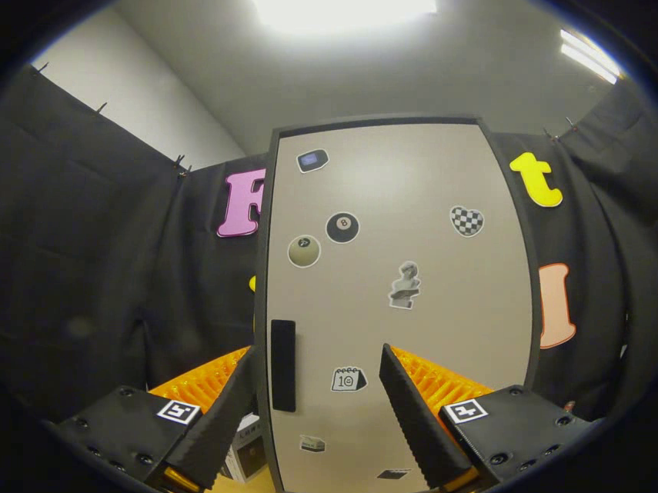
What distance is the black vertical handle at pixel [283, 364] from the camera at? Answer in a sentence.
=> The black vertical handle at pixel [283, 364] lies at roughly 0.278 m from the camera.
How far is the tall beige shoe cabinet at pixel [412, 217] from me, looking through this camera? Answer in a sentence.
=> The range from the camera to the tall beige shoe cabinet at pixel [412, 217] is 0.310 m.
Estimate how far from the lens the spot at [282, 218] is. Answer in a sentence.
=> The spot at [282, 218] appears at a camera distance of 0.349 m.
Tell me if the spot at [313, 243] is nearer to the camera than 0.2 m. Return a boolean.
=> false
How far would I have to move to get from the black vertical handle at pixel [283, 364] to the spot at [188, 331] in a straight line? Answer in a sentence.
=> The actual distance between the black vertical handle at pixel [283, 364] and the spot at [188, 331] is close to 0.760 m.
